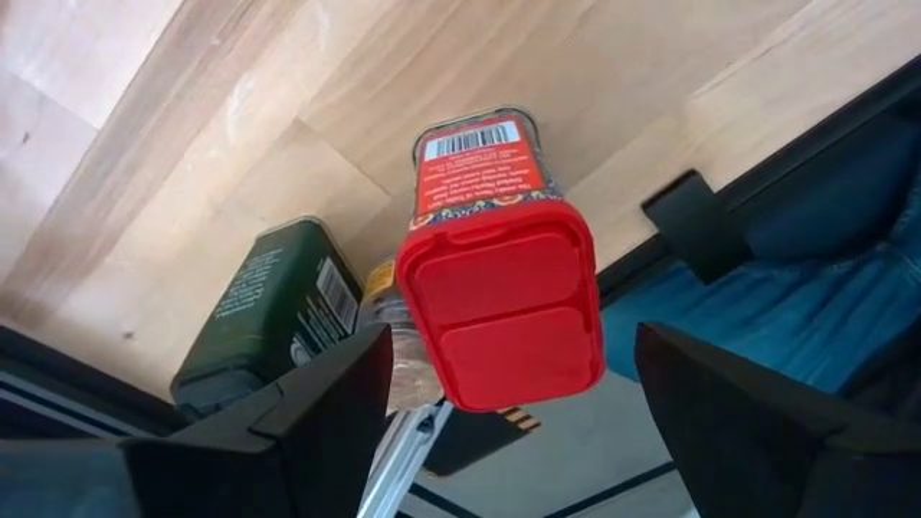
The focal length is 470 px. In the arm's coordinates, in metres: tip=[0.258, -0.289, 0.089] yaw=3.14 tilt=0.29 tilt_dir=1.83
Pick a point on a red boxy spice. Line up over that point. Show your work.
Red boxy spice: at (498, 310)
Going straight down, the gripper lands at: (500, 312)
Offset right in the picture ≈ 0.000 m
Offset up in the picture ≈ 0.001 m
Picture right, in the arm's axes = (cos(yaw), sin(yaw)) = (cos(3.14), sin(3.14)) = (-1.000, 0.002)
Picture up, in the arm's axes = (-sin(yaw), cos(yaw)) = (-0.002, -1.000)
Move = offset right · picture right + offset up · picture up = 0.000 · (-1.000, 0.002) + 0.001 · (-0.002, -1.000) = (0.000, -0.001) m
Goal = tip + move = (0.258, -0.289) + (0.000, -0.001) = (0.258, -0.290) m
Distance to move = √(0.000² + (-0.001)²) = 0.001 m
Already lined up (within 0.02 m)? 0.001 < 0.02, so yes
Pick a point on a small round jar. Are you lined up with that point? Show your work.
Small round jar: at (382, 287)
Going straight down, the gripper lands at: (500, 312)
Offset right in the picture ≈ -0.037 m
Offset up in the picture ≈ -0.034 m (measured parallel to the ground, though from here the point appears above the landing spot)
Picture right, in the arm's axes = (cos(yaw), sin(yaw)) = (cos(3.14), sin(3.14)) = (-1.000, 0.002)
Picture up, in the arm's axes = (-sin(yaw), cos(yaw)) = (-0.002, -1.000)
Move = offset right · picture right + offset up · picture up = -0.037 · (-1.000, 0.002) + (-0.034) · (-0.002, -1.000) = (0.037, 0.034) m
Goal = tip + move = (0.258, -0.289) + (0.037, 0.034) = (0.295, -0.255) m
Distance to move = √(0.037² + 0.034²) = 0.050 m
Lined up (within 0.02 m)? 0.050 ≥ 0.02, so no
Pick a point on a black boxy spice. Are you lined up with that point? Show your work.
Black boxy spice: at (274, 331)
Going straight down, the gripper lands at: (500, 312)
Offset right in the picture ≈ -0.067 m
Offset up in the picture ≈ -0.021 m
Picture right, in the arm's axes = (cos(yaw), sin(yaw)) = (cos(3.14), sin(3.14)) = (-1.000, 0.002)
Picture up, in the arm's axes = (-sin(yaw), cos(yaw)) = (-0.002, -1.000)
Move = offset right · picture right + offset up · picture up = -0.067 · (-1.000, 0.002) + (-0.021) · (-0.002, -1.000) = (0.067, 0.021) m
Goal = tip + move = (0.258, -0.289) + (0.067, 0.021) = (0.325, -0.268) m
Distance to move = √(0.067² + 0.021²) = 0.070 m
Lined up (within 0.02 m)? 0.070 ≥ 0.02, so no
